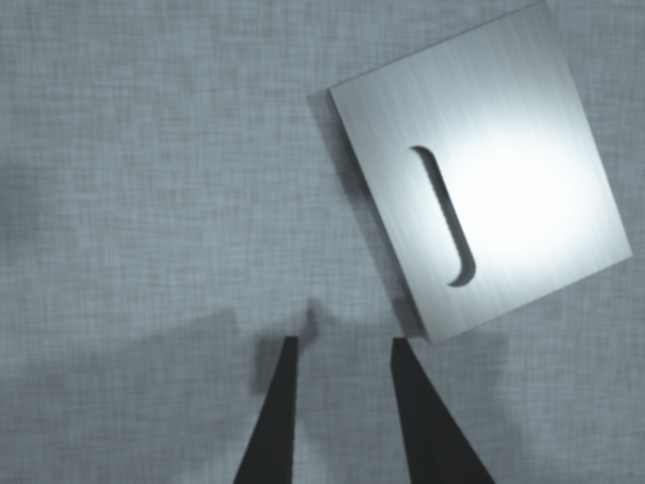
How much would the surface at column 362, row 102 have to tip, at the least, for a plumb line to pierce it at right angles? ~0°
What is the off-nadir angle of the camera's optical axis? ~7°
